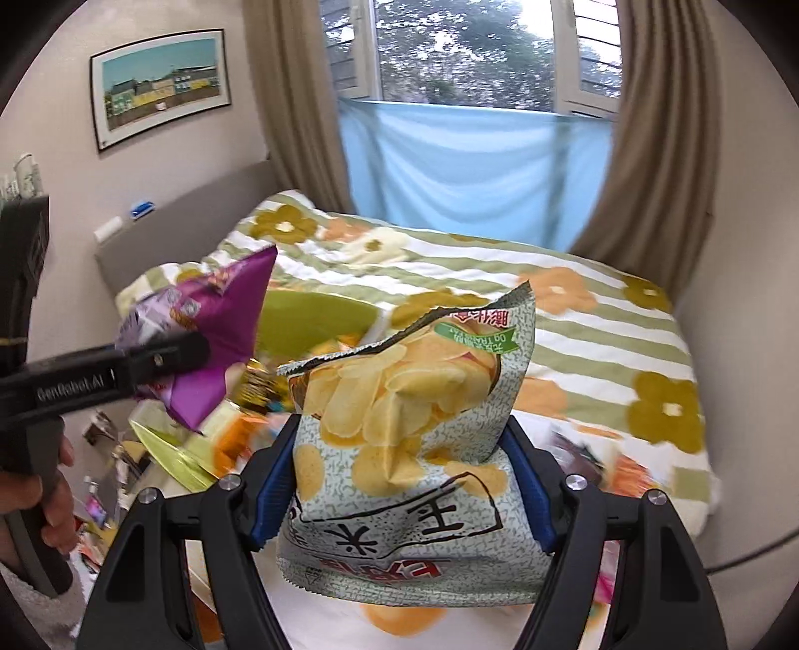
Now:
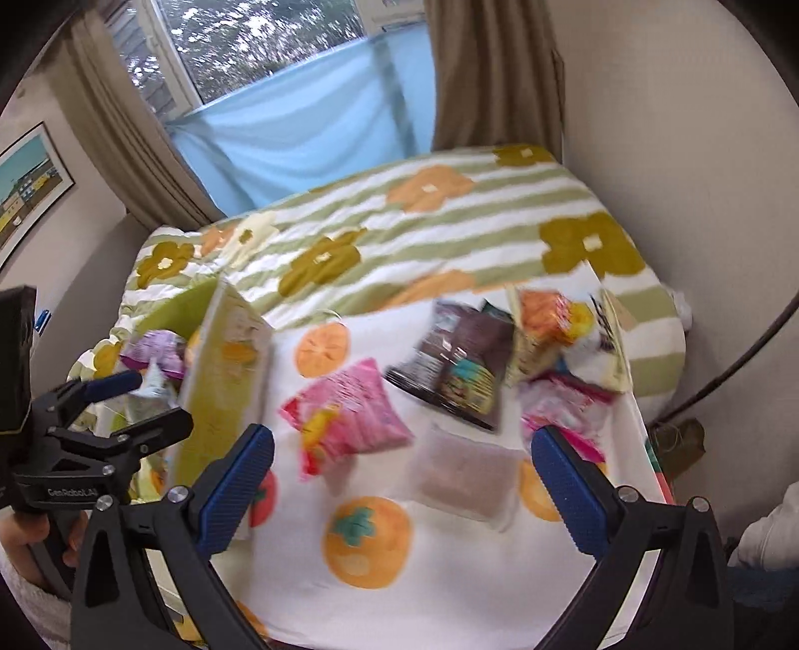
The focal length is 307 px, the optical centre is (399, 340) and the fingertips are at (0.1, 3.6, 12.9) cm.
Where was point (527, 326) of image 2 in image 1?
[615, 486]
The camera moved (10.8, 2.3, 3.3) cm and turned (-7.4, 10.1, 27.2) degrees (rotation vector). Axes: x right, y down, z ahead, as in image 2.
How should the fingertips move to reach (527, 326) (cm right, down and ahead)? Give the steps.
Match in image 1: (615, 486)
Lens distortion: too large to triangulate
Estimated depth ≈ 26.0 cm
Right of the camera ≈ 11.6 cm
Down from the camera ≈ -1.3 cm
From the fingertips = (right, down, depth) - fingertips = (11.6, -1.3, 26.0) - (0.1, 3.6, 12.9) = (11.5, -4.9, 13.1) cm
Between the fingers? no
